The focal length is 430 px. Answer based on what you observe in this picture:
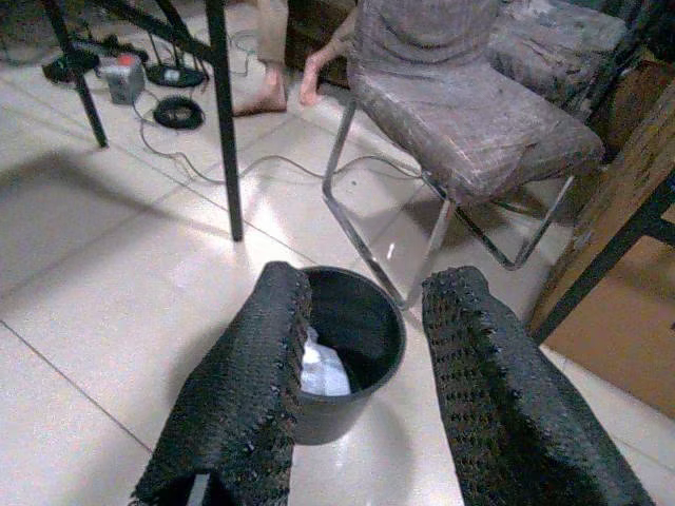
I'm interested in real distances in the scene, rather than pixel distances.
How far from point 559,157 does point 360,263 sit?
0.491m

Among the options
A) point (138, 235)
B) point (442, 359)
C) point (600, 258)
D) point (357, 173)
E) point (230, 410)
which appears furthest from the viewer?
point (357, 173)

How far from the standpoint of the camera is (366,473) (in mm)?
741

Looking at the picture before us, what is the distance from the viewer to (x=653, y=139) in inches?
34.16

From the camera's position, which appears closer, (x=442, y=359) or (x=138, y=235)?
(x=442, y=359)

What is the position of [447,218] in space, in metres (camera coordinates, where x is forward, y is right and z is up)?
(0.778, 0.199, 0.055)

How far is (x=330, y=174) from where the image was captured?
114.9cm

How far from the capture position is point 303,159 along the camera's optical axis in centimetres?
130.9

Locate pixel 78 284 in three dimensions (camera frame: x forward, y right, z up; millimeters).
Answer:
(929, -568, -77)

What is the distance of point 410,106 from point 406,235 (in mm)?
408

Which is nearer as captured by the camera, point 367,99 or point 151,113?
point 367,99

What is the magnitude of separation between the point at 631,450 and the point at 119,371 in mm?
993

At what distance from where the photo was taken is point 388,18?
0.864 metres

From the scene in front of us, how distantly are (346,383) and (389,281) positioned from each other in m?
0.318

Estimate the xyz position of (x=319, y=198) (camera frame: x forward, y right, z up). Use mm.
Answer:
(1199, -54, 140)

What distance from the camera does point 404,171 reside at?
133.0cm

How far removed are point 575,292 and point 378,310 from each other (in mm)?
312

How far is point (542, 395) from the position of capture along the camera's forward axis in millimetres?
61

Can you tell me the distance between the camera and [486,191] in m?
0.719

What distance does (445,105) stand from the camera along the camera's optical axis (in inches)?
32.75

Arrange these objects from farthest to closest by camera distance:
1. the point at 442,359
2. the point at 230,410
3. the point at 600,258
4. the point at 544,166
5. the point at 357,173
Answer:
the point at 357,173 > the point at 544,166 > the point at 600,258 > the point at 442,359 > the point at 230,410

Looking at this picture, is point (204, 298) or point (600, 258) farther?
point (204, 298)

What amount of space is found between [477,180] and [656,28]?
118.0cm
